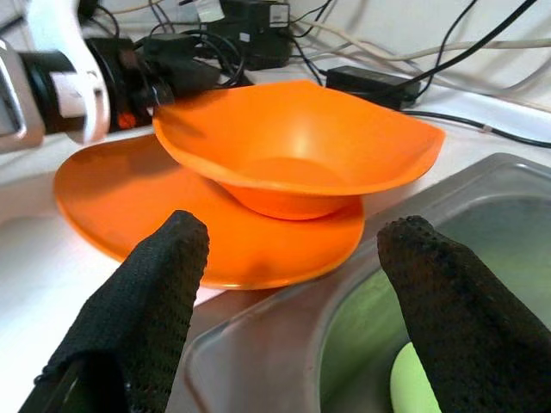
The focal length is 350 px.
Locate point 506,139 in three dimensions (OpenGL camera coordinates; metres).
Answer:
(0.278, 0.073, -0.404)

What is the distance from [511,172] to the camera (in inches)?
13.29

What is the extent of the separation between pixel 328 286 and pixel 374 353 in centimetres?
14.2

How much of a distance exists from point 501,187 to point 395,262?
28.8cm

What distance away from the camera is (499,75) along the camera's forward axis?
1.367 feet

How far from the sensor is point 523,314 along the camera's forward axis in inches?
2.43

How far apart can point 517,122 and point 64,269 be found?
18.93 inches

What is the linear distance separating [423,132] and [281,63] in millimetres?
447

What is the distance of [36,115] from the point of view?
18.7cm

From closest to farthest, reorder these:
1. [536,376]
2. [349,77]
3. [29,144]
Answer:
[536,376]
[29,144]
[349,77]

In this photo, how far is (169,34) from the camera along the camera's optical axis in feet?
1.585

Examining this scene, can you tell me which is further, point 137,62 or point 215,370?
point 137,62

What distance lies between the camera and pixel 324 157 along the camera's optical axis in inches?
12.11

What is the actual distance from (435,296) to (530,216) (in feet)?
1.001

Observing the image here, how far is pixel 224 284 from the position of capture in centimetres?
17.9

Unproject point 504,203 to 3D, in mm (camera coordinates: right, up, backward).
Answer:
(209, -2, -306)

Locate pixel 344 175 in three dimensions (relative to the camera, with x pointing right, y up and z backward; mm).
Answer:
(60, 22, -288)

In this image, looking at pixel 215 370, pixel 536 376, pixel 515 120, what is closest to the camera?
pixel 536 376

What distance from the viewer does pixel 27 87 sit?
0.183 metres

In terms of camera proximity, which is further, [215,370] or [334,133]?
[334,133]

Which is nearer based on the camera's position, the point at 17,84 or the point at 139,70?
the point at 17,84

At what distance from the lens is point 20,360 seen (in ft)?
0.518

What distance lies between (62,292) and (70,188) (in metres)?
0.083
